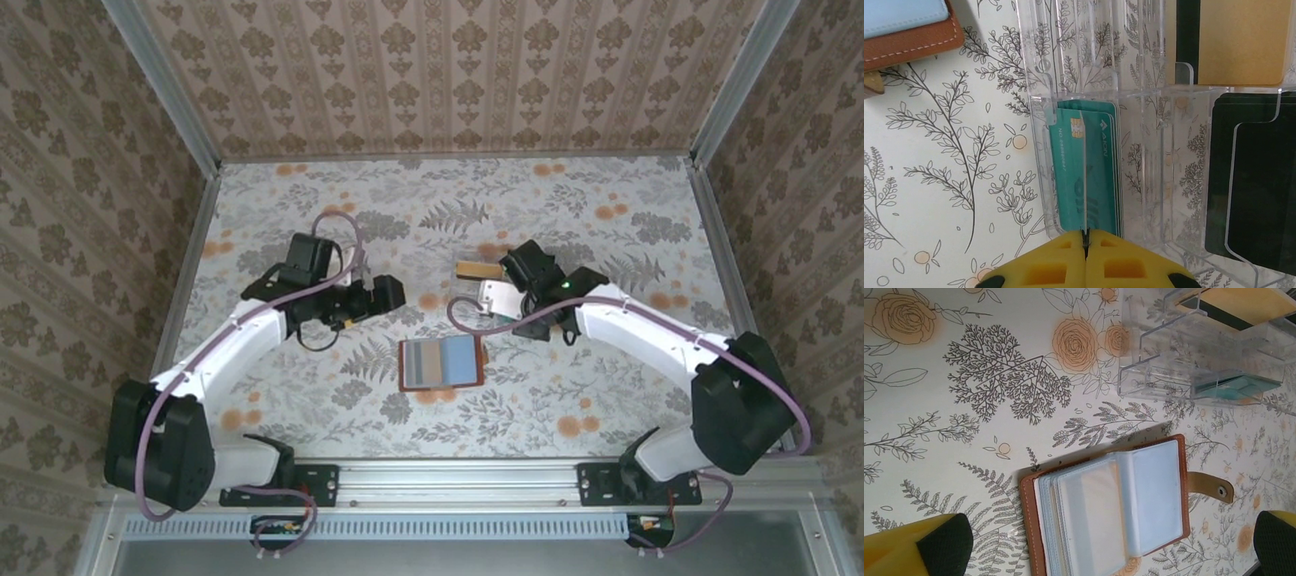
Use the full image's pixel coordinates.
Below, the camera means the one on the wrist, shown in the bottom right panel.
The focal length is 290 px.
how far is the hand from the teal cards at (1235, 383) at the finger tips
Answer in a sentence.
The teal cards at (1235, 383) is located 0.241m from the end effector's fingertips.
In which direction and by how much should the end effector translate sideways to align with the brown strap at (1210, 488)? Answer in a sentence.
The sideways correction needed to align the end effector with the brown strap at (1210, 488) is 0.095m right.
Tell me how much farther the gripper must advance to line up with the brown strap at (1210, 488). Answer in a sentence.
The approach-axis offset between the TCP and the brown strap at (1210, 488) is 0.147m.
